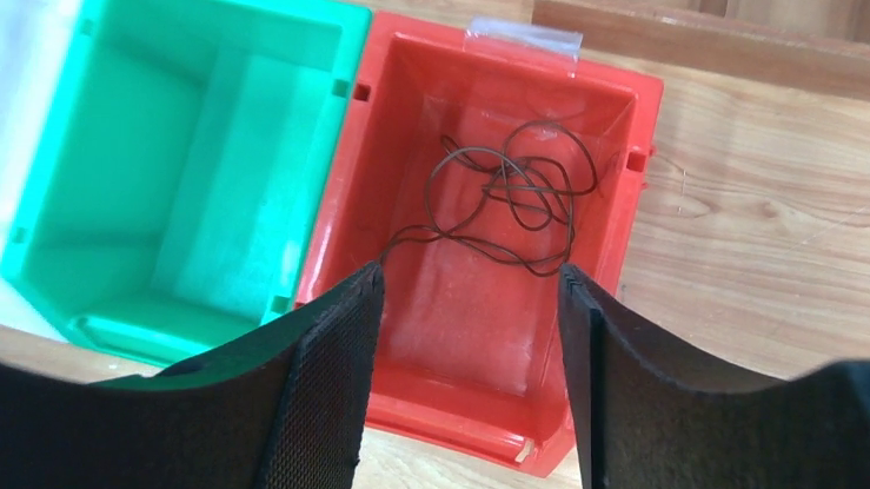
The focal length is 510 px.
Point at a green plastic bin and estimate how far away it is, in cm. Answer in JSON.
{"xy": [161, 229], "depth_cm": 27.5}
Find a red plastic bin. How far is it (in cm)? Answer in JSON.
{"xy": [466, 380], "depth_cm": 26.5}
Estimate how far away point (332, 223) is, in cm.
19.7
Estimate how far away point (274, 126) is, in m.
0.281
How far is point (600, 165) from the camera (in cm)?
25.1
